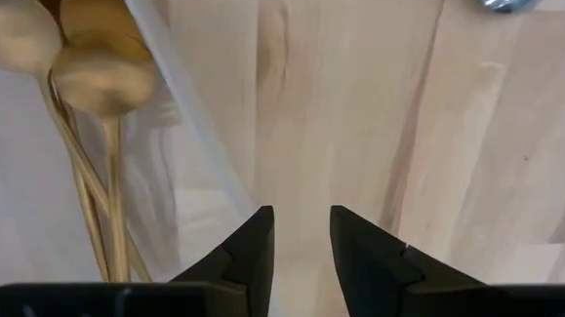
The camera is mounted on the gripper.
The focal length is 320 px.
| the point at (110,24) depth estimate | 130 mm |
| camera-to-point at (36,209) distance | 176 mm |
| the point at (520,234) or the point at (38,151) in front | the point at (38,151) |
